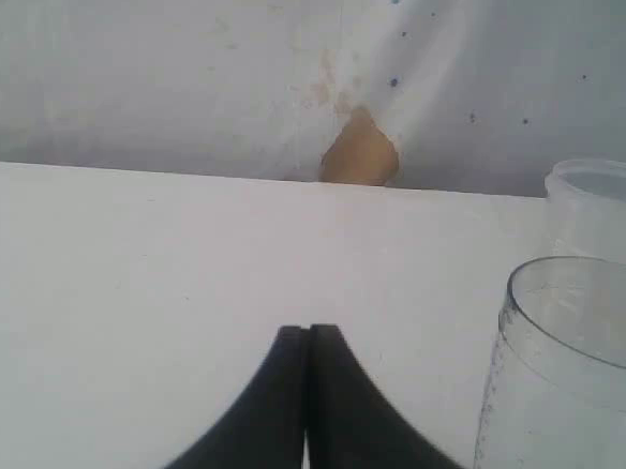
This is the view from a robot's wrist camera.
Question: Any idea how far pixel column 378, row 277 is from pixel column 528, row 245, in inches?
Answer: 7.8

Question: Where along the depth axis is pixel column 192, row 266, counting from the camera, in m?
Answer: 0.530

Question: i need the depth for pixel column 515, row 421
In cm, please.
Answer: 23.5

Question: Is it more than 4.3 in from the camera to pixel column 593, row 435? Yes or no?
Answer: Yes

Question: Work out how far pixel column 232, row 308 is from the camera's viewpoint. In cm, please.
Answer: 47.1

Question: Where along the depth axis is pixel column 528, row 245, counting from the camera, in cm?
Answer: 61.0

